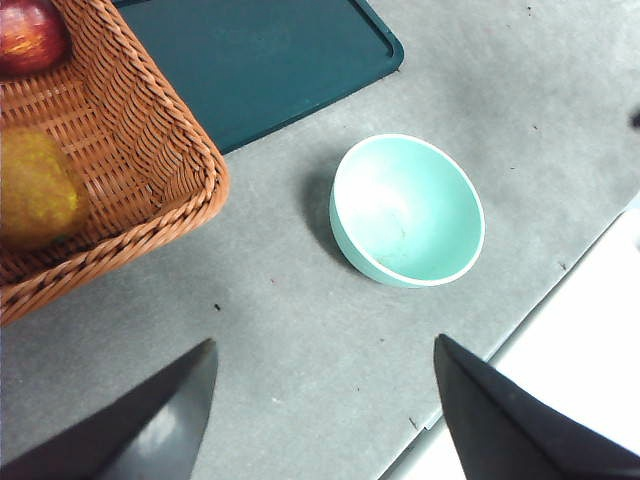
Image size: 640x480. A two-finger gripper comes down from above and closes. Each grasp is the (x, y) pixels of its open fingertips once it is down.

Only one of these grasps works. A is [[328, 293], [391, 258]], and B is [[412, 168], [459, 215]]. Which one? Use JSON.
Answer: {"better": "A", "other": "finger_hits_object"}

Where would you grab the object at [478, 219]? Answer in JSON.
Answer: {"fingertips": [[356, 137], [378, 183]]}

